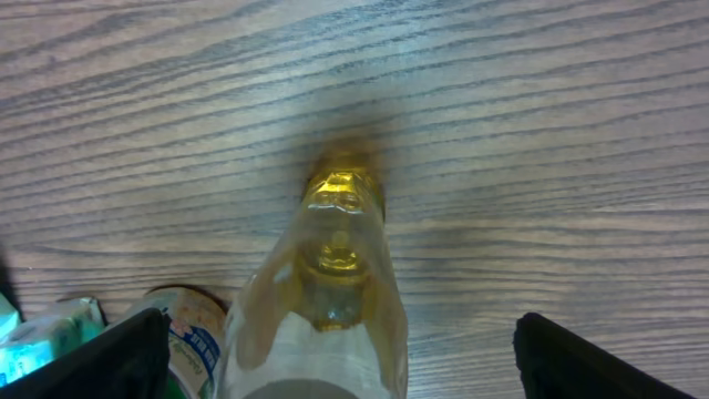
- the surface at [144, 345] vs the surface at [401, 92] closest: the surface at [144, 345]
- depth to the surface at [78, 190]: 202 millimetres
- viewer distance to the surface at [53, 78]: 187 millimetres
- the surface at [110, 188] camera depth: 201 millimetres
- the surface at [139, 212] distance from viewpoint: 204 millimetres
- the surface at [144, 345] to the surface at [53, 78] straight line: 182 millimetres
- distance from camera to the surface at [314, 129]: 190 millimetres
